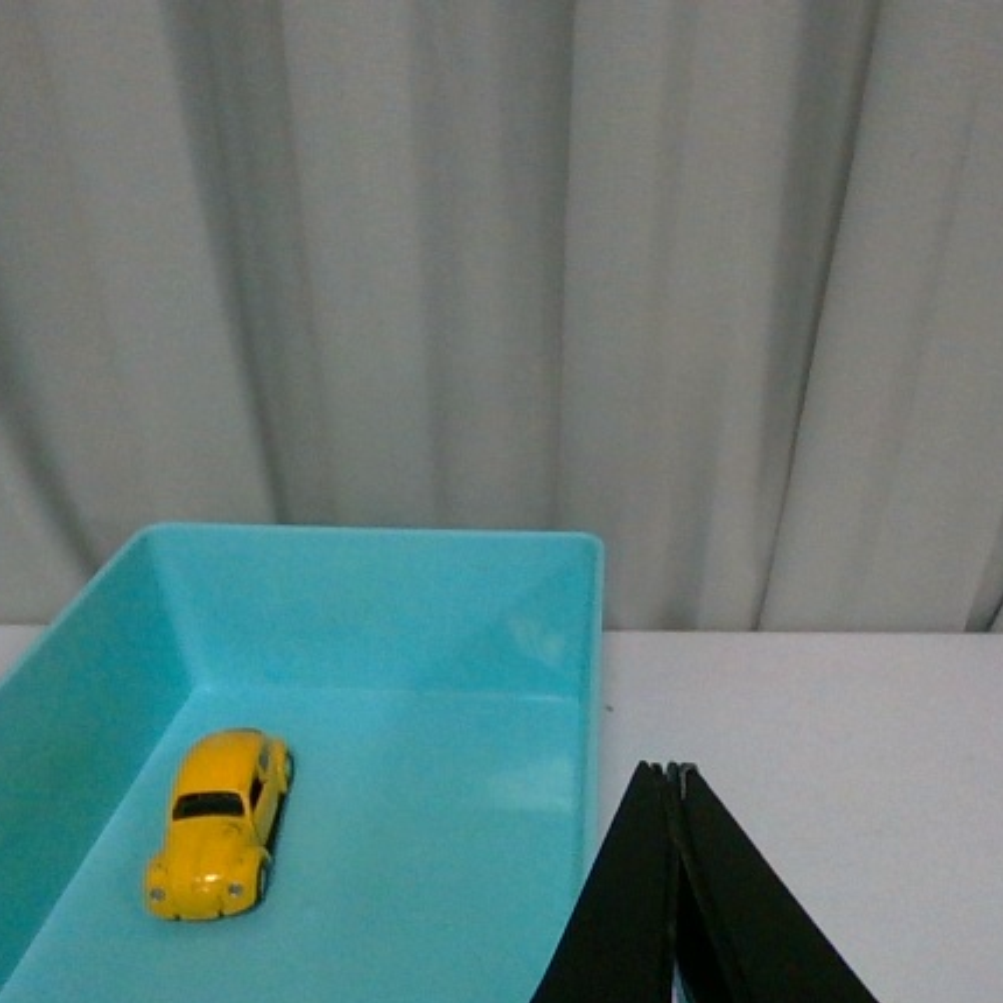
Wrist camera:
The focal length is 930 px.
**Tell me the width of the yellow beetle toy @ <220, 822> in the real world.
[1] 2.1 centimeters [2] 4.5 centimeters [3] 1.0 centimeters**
[2]

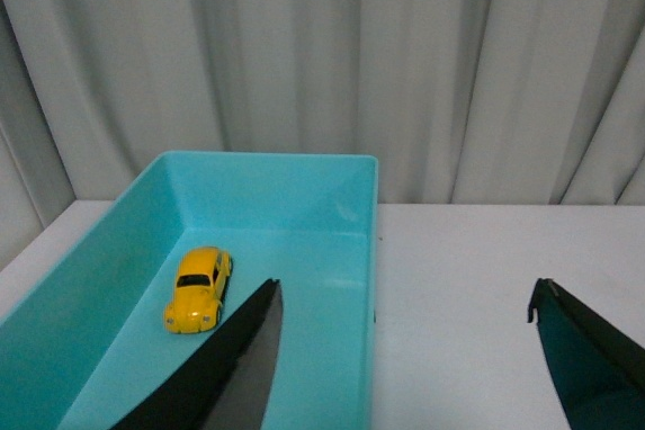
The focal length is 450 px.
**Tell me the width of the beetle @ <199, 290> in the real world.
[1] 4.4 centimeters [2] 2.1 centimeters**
[1]

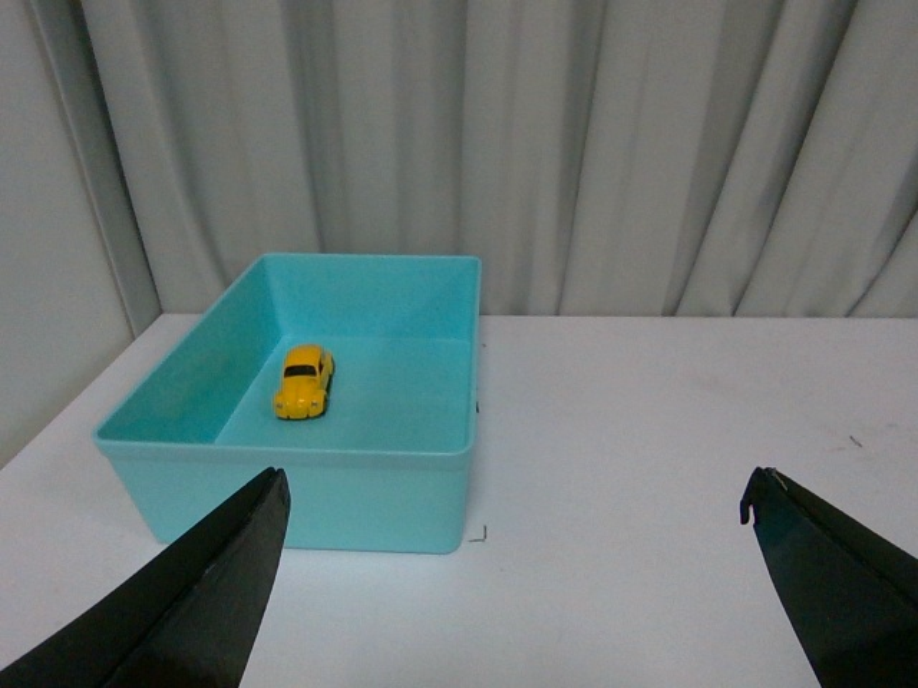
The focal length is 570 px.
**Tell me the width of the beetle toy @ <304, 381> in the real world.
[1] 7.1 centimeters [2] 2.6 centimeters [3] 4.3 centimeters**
[3]

